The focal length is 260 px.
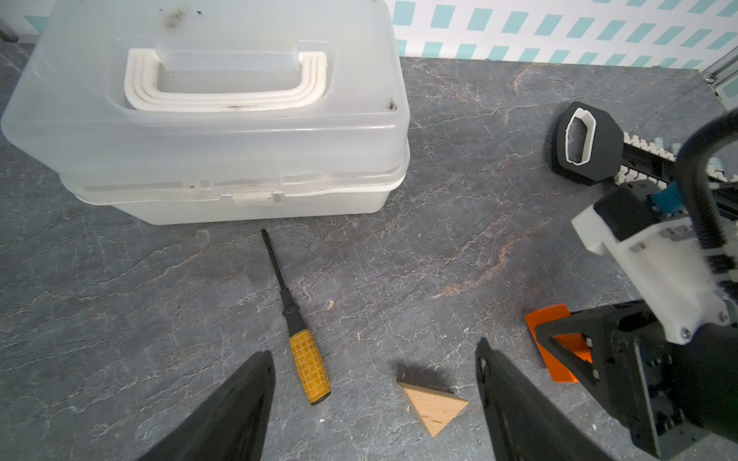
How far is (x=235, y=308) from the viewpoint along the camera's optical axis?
0.246 metres

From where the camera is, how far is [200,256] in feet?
0.846

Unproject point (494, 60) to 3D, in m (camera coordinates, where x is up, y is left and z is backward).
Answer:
(0.253, -0.201, -0.425)

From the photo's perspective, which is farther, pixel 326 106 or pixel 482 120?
pixel 482 120

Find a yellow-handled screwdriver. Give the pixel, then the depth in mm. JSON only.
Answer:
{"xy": [309, 367], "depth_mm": 218}

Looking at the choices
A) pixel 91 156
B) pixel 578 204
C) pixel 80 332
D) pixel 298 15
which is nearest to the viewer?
pixel 91 156

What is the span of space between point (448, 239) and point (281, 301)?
0.192 m

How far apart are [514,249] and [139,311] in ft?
1.283

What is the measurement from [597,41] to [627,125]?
0.515 ft

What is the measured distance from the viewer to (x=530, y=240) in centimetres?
31.5

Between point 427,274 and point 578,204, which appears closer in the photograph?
point 427,274

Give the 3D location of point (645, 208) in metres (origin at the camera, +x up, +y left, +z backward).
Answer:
(0.010, -0.185, -0.174)

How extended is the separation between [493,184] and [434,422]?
261 mm

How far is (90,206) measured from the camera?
0.261 m

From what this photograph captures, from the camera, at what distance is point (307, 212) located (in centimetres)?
27.2

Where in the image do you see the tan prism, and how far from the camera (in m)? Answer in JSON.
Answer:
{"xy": [433, 407], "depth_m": 0.212}

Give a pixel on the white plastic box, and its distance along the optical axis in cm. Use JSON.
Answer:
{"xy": [199, 120], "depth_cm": 16.3}

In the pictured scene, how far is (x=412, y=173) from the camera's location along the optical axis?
32.6cm

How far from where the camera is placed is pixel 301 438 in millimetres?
218

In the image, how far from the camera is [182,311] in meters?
0.239
